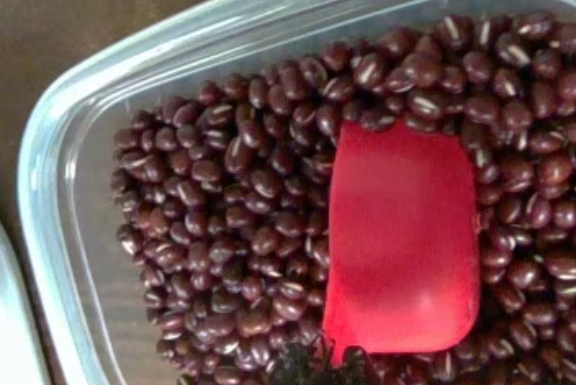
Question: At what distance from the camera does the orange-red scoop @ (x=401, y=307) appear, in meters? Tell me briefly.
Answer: Along the camera's viewing axis, the orange-red scoop @ (x=401, y=307) is 0.105 m out.

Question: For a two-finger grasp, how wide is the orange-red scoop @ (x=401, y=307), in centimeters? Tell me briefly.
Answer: The physical width of the orange-red scoop @ (x=401, y=307) comes out to 3.1 cm.

